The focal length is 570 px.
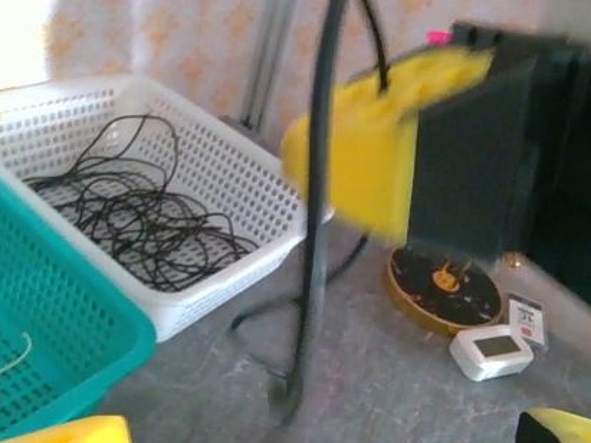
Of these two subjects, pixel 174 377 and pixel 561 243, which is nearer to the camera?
pixel 561 243

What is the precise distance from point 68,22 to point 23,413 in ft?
1.404

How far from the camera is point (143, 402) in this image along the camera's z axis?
19.32 inches

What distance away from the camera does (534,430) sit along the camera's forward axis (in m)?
0.084

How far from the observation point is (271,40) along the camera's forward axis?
0.893 metres

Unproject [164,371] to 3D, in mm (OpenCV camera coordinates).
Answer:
(-120, 138, 521)

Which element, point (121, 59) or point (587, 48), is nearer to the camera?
point (587, 48)

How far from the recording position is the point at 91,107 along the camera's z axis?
706 millimetres

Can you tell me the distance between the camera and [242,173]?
0.681 m

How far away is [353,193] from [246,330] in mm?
455

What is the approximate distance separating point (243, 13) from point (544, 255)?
0.769 meters

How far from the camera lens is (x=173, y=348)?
0.544 metres

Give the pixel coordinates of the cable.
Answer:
[314,203]

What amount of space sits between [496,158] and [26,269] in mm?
449

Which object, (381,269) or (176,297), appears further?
(381,269)

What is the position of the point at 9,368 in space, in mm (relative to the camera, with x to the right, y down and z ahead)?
(-240, 124, 477)

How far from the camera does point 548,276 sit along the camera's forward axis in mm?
166

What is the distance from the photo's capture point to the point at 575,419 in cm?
8.3
